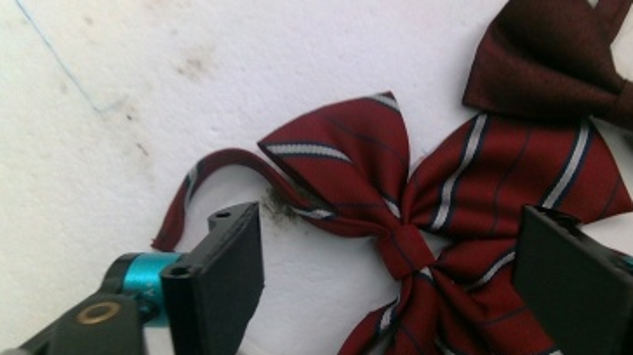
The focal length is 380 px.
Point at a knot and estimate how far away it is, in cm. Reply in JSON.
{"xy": [404, 247], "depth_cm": 12.8}
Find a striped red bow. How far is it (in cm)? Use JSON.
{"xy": [459, 333], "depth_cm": 12.6}
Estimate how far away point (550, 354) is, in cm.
12.5
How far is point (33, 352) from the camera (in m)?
0.059
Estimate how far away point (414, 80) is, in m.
0.162
